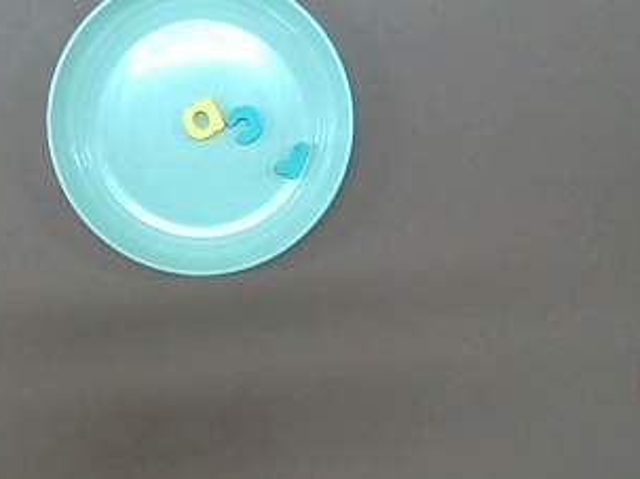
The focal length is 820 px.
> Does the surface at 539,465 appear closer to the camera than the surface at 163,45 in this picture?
No
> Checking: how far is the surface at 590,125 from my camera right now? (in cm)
58.7cm
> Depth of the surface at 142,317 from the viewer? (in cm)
56.3cm
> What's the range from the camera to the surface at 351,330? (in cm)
58.5cm
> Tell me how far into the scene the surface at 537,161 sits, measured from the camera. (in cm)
58.6cm
